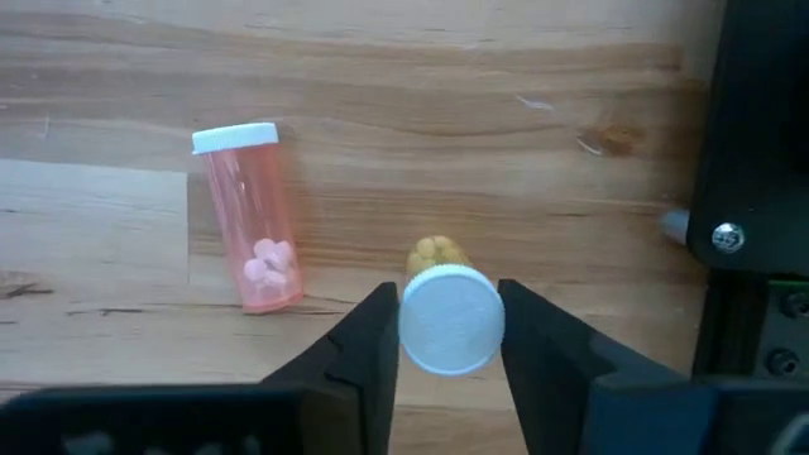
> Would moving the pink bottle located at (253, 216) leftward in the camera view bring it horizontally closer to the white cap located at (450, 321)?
No
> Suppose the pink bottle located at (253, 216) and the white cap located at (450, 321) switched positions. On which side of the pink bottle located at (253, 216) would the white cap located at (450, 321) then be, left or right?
Left
